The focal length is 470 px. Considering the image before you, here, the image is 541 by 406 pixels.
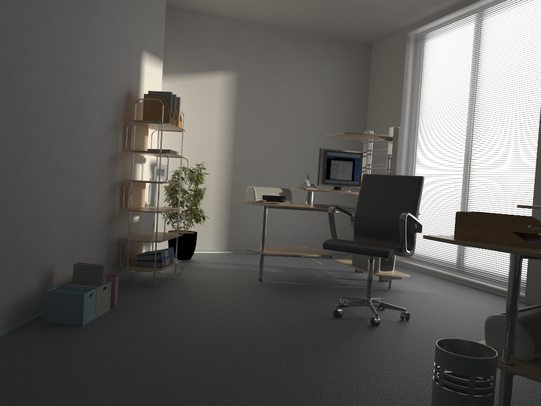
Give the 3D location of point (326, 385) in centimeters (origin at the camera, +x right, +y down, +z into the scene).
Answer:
(26, 85, 218)

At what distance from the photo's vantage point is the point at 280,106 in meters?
6.23

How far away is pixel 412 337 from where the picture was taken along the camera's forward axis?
2.98 metres

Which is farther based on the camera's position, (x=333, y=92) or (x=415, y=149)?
(x=333, y=92)

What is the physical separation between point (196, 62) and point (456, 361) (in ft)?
16.4

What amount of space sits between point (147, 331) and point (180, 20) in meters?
4.19

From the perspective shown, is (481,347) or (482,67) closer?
(481,347)

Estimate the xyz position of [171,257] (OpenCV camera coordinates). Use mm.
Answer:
(-909, 502, 4298)

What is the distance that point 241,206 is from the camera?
6117mm

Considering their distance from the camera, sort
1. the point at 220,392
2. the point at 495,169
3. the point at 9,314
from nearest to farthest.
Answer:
the point at 220,392 → the point at 9,314 → the point at 495,169

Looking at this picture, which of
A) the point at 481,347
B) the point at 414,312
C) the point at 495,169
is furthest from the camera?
the point at 495,169

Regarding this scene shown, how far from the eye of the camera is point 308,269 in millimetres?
5208

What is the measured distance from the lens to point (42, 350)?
2.39 meters

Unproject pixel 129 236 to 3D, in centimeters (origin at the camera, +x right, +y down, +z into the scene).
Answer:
(-120, 29, 398)

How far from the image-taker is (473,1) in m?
4.90

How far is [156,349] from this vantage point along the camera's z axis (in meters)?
2.50

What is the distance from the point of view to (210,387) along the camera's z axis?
2.08 metres

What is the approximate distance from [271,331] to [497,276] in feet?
8.91

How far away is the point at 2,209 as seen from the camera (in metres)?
2.55

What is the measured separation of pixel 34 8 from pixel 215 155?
11.0 ft

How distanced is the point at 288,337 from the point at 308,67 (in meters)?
4.40

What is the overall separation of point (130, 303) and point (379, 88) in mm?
4600

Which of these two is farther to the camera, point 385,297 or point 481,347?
point 385,297
